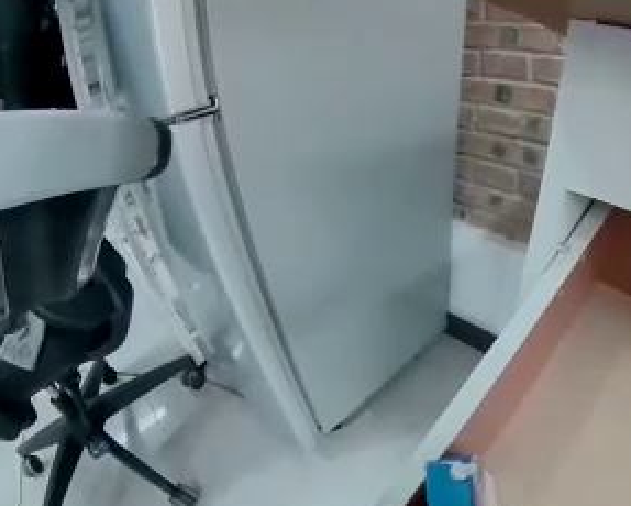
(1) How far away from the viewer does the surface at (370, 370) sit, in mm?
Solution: 733 mm
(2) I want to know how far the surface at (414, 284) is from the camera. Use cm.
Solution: 75.1 cm
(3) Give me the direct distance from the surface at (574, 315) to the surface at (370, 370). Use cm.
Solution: 58.2 cm
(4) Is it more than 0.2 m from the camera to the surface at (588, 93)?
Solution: No
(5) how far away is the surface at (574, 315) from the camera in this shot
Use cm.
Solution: 20.3 cm
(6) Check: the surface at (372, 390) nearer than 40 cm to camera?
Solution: No
